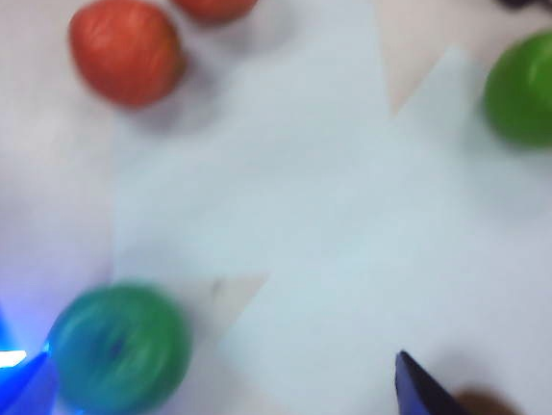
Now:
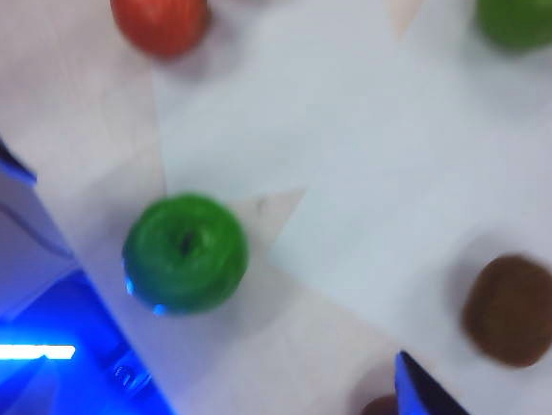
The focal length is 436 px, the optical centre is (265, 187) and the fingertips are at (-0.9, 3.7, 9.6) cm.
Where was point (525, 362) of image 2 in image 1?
out of view
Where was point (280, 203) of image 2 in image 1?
[237, 288]
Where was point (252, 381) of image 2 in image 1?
out of view
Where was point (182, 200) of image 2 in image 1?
[121, 292]
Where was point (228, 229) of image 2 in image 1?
[166, 334]
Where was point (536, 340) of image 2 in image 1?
out of view
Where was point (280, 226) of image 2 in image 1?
[235, 314]
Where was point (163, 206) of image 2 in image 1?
[98, 298]
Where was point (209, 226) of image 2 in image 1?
[144, 329]
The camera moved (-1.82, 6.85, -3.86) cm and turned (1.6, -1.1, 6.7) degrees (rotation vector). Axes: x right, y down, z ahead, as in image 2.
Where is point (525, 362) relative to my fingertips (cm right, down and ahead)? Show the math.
In image 1: out of view, so can't triangulate
Estimated depth ≈ 25.8 cm
Right of the camera = (x − centre x) × depth / focal length = (525 − 265) × 25.8 / 436 = 15.4 cm
Down from the camera = (y − centre y) × depth / focal length = (362 − 187) × 25.8 / 436 = 10.4 cm
Offset = (right, down, depth) − fingertips = (15.4, 10.4, 25.8) − (-0.9, 3.7, 9.6) = (16.3, 6.7, 16.2) cm
Is that point where the fingertips would close? no
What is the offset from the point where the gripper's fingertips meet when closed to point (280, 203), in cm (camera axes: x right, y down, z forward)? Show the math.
In image 1: (237, 288)
Lens distortion: small
With the camera's turn undone = (237, 288) rotated by (-1.6, 1.1, -6.7) degrees = (258, 303)
Parallax in y = 303 − 203 = 100 px
Pixels from centre = 303 − 187 = 116 px
Depth = (focal length × move down − pixels from centre × move ahead) / parallax = (436 × 6.85 − 116 × (-3.86)) / 100 = (2986.6 − (-447.76)) / 100 = 3434.36 / 100 = 34.3 cm
Right of the camera = (x − centre x) × depth / focal length = (280 − 265) × 34.3 / 436 = 1.2 cm
Down from the camera = (y − centre y) × depth / focal length = (203 − 187) × 34.3 / 436 = 1.3 cm
Offset = (right, down, depth) − fingertips = (1.2, 1.3, 34.3) − (-0.9, 3.7, 9.6) = (2.1, -2.4, 24.7) cm
Is that point where the fingertips would close? no
